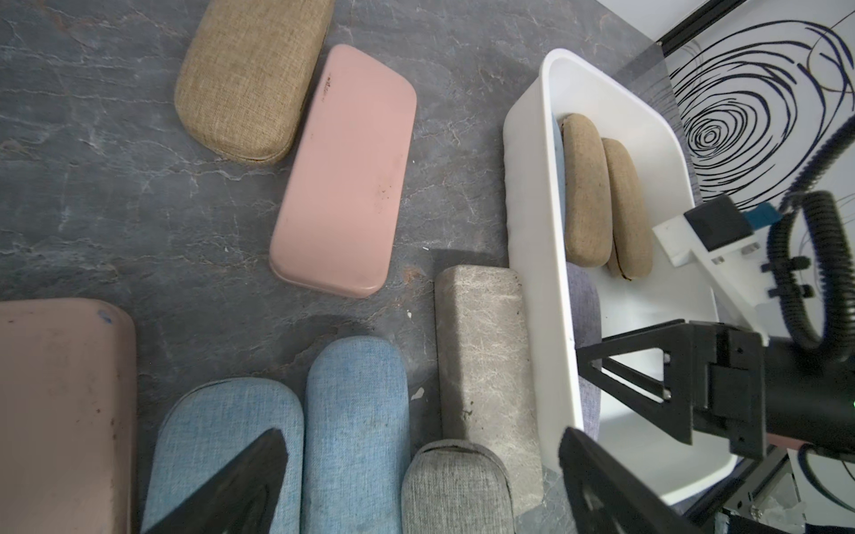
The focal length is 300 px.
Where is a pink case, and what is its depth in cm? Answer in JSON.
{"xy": [334, 234], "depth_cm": 17.8}
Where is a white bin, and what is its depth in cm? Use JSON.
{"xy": [571, 87], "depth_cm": 30.1}
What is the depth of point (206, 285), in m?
0.17
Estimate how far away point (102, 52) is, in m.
0.17
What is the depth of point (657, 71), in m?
0.58
